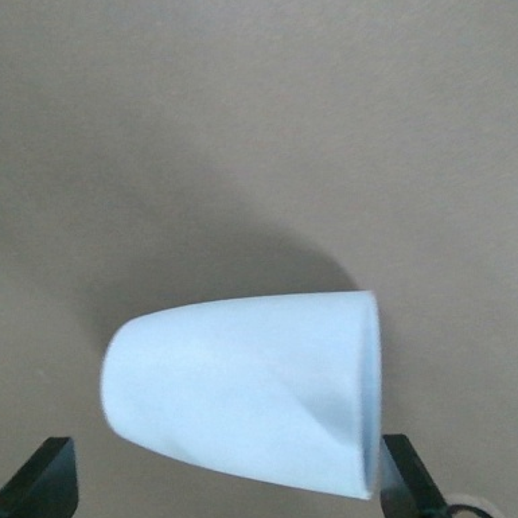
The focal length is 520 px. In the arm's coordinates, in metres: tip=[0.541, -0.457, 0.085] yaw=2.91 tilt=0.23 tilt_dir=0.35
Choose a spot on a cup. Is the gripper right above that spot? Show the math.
Cup: pixel (244, 394)
Spot straight below the gripper: (241, 441)
Gap right in the picture ≈ 0.001 m
Gap up in the picture ≈ 0.017 m
Picture right, in the arm's axes = (cos(yaw), sin(yaw)) = (cos(2.91), sin(2.91)) = (-0.973, 0.230)
Picture up, in the arm's axes = (-sin(yaw), cos(yaw)) = (-0.230, -0.973)
Move = gap right × picture right + gap up × picture up = 0.001 × (-0.973, 0.230) + 0.017 × (-0.230, -0.973) = (-0.005, -0.016) m
New position = tip + move = (0.541, -0.457) + (-0.005, -0.016) = (0.536, -0.473) m
Distance to move = √((-0.005)² + (-0.016)²) = 0.017 m
Lined up (within 0.02 m)? 0.017 < 0.02, so yes
